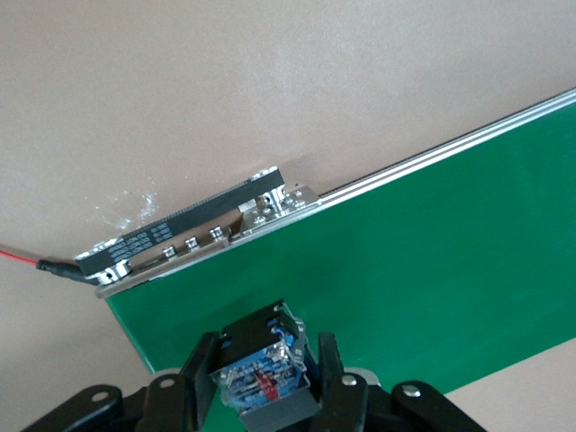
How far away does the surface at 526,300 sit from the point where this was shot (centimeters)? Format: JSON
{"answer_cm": 21.6}

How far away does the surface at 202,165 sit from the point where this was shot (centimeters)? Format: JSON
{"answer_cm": 24.5}

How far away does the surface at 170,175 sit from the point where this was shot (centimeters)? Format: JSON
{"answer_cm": 24.4}

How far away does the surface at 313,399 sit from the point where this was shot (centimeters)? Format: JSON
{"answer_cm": 13.0}

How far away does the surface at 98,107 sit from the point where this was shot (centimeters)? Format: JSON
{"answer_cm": 22.9}

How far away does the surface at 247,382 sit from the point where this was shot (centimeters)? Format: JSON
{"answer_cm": 12.7}

